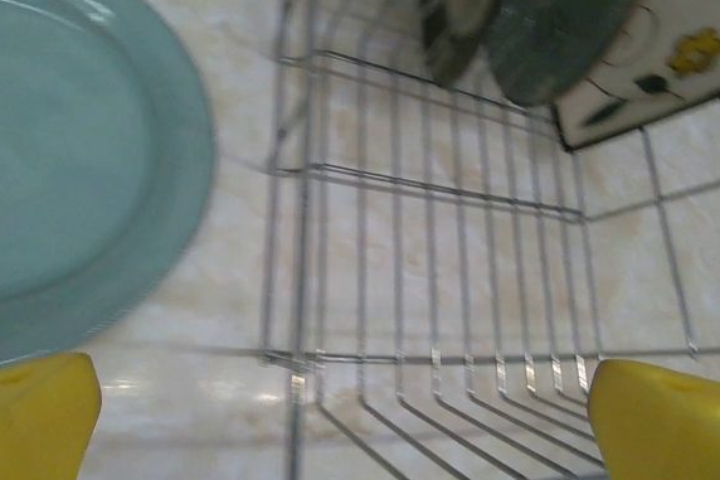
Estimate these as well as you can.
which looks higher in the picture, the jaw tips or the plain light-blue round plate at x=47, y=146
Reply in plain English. In the picture, the plain light-blue round plate at x=47, y=146 appears higher than the jaw tips.
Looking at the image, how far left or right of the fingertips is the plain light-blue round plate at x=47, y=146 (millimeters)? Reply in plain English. My estimate is 151 millimetres to the left.
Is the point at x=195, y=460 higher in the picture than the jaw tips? No.
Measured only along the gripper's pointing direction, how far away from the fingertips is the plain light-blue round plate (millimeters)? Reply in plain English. 165 millimetres along the approach axis.
